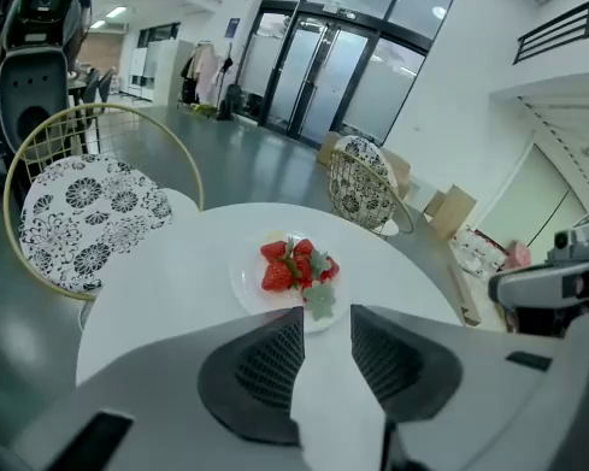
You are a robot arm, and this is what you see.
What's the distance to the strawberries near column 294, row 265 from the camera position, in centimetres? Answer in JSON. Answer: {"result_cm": 20.4}
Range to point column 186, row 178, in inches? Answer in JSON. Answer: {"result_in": 69.5}
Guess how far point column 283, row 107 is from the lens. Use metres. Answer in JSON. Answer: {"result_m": 3.329}
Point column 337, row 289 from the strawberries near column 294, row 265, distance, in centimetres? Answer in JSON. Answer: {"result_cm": 7.1}
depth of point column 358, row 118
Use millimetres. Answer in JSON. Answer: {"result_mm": 2839}
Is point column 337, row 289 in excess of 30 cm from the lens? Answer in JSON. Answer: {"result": false}
